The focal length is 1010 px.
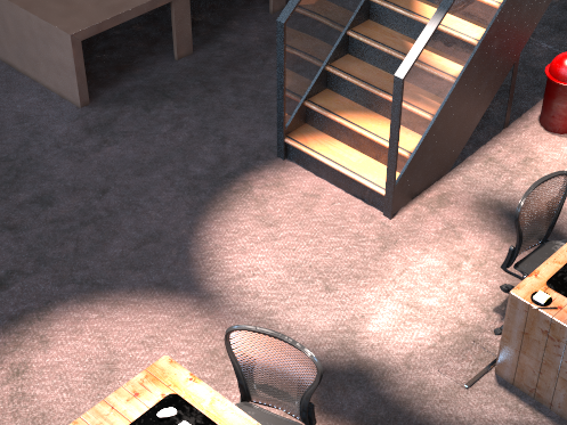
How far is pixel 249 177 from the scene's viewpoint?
8.20m

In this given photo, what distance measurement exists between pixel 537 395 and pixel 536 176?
7.91 feet

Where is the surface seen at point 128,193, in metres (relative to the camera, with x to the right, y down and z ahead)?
(-1.21, -0.15, 8.04)

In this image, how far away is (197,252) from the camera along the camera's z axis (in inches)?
296

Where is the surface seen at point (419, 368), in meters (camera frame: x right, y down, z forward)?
(0.89, 1.02, 6.61)

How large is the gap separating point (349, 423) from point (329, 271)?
4.50 feet

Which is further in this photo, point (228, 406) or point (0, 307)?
point (0, 307)

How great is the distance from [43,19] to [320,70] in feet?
7.86

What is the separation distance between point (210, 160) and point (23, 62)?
7.09ft

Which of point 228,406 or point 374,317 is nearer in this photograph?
point 228,406

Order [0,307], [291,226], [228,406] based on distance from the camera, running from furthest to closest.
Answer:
1. [291,226]
2. [0,307]
3. [228,406]

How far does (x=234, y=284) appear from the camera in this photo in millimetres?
7247

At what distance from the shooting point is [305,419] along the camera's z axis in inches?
223

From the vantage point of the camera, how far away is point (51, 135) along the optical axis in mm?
8646

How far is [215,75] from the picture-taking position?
939cm

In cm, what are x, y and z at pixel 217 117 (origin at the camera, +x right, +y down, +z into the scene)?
(-57, -83, 886)

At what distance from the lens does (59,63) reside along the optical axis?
884 cm

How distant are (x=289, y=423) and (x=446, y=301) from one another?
1844 mm

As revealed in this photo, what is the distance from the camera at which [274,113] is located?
8.93 metres

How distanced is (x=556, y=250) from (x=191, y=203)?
2.84 meters

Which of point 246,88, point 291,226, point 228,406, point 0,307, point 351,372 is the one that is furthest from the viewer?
point 246,88

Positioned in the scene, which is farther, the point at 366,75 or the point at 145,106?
the point at 145,106

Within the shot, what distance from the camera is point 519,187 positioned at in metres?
8.11
